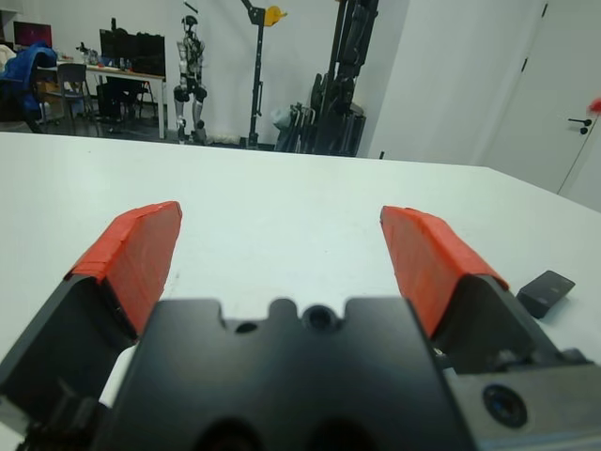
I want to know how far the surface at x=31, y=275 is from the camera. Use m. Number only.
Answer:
0.23
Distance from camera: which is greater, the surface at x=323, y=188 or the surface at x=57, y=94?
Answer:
surface at x=57, y=94
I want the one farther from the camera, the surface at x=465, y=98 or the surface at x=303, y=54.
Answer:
surface at x=303, y=54
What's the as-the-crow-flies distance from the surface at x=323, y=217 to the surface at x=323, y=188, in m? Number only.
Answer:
0.12
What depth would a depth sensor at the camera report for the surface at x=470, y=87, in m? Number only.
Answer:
2.55
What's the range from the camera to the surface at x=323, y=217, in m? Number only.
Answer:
0.39
